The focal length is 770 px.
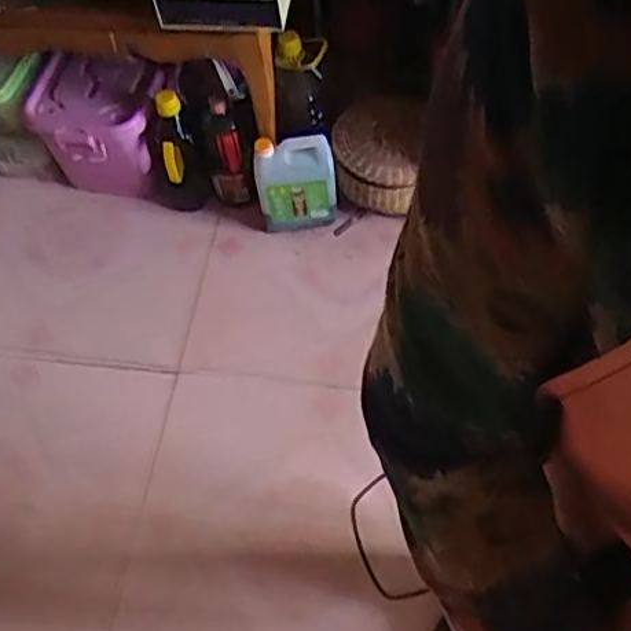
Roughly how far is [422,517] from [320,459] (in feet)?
3.46

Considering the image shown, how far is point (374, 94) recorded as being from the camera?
157.7 centimetres

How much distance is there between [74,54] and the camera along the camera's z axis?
1.51 metres

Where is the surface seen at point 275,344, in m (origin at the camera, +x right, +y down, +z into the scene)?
(-0.080, 0.057, 1.547)

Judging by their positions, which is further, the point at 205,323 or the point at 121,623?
the point at 205,323

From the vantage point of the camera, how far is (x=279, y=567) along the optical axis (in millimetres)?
1278

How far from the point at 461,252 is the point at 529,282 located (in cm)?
3.0

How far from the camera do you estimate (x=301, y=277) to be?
1.63 meters

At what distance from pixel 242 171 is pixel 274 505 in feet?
2.25

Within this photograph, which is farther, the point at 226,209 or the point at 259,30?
the point at 226,209

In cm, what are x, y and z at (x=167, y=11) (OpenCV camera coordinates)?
(-23.1, -47.4, 118.7)

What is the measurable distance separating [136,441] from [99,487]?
0.327ft

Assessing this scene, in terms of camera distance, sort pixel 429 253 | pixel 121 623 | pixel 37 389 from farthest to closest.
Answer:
pixel 37 389, pixel 121 623, pixel 429 253

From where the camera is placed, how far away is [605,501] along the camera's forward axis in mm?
320

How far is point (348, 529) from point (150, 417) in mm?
413

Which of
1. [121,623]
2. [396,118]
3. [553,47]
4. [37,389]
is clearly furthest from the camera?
[396,118]

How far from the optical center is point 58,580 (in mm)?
1254

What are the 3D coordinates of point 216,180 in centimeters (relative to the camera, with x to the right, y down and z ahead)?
(-20.5, -27.8, 158.5)

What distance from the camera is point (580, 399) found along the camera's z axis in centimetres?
29.7

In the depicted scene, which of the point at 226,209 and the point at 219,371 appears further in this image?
the point at 226,209

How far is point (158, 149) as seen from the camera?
1643 millimetres

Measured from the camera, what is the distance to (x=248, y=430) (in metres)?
1.44

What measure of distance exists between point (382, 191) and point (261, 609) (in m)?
0.79
